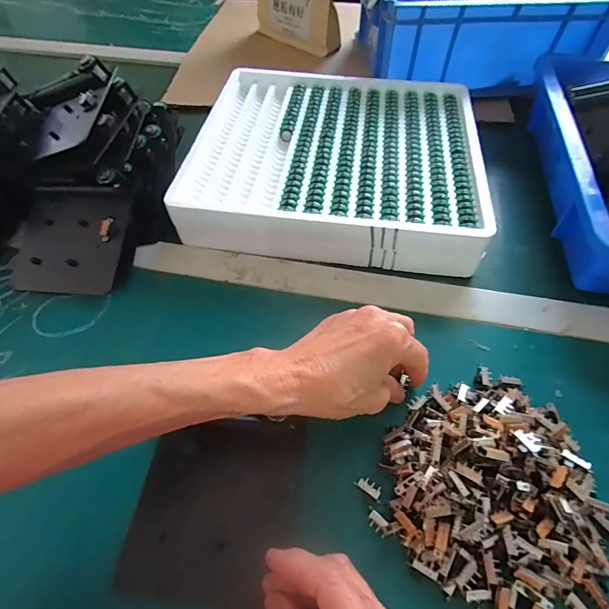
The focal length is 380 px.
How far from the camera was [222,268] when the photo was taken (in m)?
0.40

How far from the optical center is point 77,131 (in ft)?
1.25

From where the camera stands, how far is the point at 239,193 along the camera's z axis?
39.7 cm

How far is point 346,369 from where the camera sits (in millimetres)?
243

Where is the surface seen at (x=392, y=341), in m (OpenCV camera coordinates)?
(0.057, 0.023, 0.248)

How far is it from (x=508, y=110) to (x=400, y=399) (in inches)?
19.12

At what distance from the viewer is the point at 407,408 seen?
0.31 m

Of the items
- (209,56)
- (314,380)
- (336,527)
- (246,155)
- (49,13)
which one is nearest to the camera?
(314,380)

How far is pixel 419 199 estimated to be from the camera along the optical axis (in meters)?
0.38

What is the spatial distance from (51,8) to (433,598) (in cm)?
125.3

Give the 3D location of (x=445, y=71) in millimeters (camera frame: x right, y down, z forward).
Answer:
(203, -336, 525)

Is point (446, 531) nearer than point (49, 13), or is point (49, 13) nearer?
point (446, 531)

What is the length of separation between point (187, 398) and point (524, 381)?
27.2 cm

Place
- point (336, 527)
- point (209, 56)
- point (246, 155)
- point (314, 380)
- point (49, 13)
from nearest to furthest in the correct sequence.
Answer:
1. point (314, 380)
2. point (336, 527)
3. point (246, 155)
4. point (209, 56)
5. point (49, 13)

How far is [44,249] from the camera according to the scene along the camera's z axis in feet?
1.29

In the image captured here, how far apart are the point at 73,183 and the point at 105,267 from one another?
0.10 meters

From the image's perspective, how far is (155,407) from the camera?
21.1cm

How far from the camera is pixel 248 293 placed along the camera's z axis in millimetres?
383

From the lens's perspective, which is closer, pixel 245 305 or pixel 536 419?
pixel 536 419

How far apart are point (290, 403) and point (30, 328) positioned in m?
0.28

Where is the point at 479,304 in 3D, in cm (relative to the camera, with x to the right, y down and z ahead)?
(17.0, -0.1, 36.6)

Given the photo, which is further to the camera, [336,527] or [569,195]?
[569,195]

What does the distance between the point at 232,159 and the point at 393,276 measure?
0.23 m
